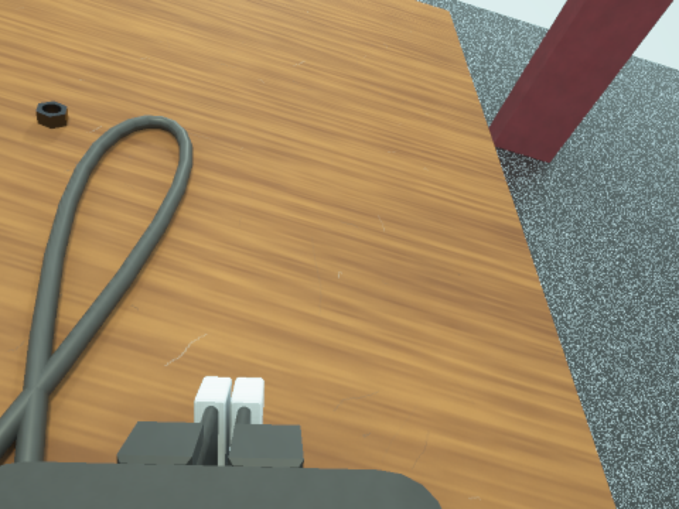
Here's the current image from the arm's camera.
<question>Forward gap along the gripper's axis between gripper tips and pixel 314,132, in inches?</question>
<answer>6 in.</answer>
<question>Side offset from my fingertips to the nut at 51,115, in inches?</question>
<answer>4 in left.</answer>
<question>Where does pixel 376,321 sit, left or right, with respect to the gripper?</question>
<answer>Right.</answer>
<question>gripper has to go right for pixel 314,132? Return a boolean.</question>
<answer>True</answer>
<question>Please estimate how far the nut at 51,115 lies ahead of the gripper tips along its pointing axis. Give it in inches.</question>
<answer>4 in.</answer>
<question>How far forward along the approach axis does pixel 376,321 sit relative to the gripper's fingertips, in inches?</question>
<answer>2 in.</answer>
